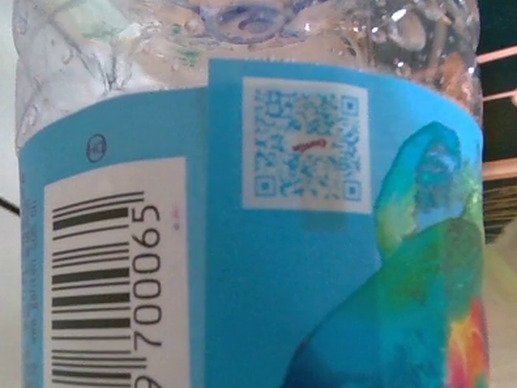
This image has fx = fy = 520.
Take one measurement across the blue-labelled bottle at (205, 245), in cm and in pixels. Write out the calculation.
True span ≈ 6.1 cm
Opposite edges: (23, 249), (483, 241)
Apparent span = √((483 − 23)² + (249 − 241)²) = 460 px
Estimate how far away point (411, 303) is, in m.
0.060
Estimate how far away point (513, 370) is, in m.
0.311
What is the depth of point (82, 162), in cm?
6.3
